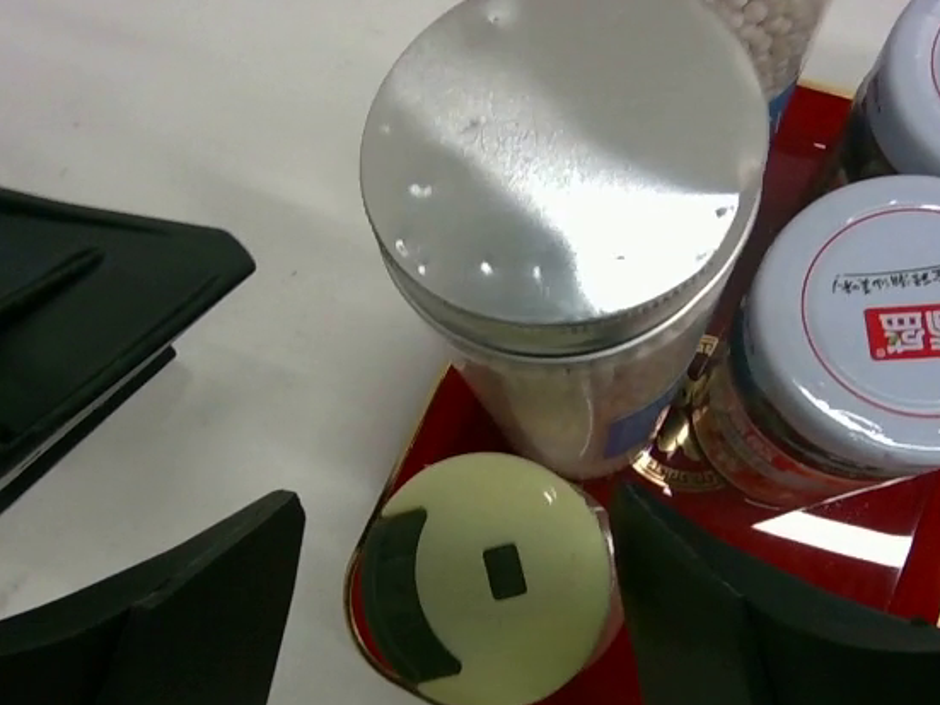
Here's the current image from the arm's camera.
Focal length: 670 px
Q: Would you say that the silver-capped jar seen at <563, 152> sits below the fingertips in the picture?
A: No.
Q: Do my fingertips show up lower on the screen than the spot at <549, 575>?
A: No.
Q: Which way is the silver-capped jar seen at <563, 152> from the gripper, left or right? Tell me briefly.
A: It's right for the silver-capped jar seen at <563, 152>.
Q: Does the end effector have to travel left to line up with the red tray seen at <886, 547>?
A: No.
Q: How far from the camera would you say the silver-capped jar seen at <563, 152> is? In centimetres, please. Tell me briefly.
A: Depth: 9.2 centimeters.
